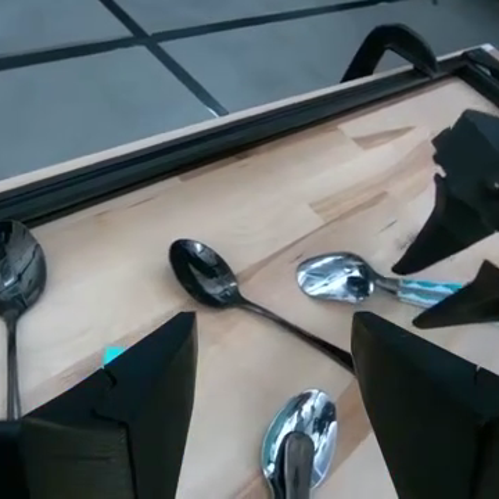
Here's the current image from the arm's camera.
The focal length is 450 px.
Query: Aligning with the silver spoon @ column 297, row 424. Lateral correction? Vertical correction (millimetres)? Answer in JSON. Use signs: + is right and up.
Result: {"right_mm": 24, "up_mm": -114}
Query: Estimate the sideways and vertical offset of the black frame rail @ column 204, row 137 from the gripper's line of sight. [millimetres] Answer in JSON. Count right and up as positive.
Result: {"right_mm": -35, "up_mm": 20}
Query: Robot, how far forward along the tool axis is the silver spoon @ column 297, row 424 from your fingertips (millimetres)? Answer in JSON.
Result: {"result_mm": 100}
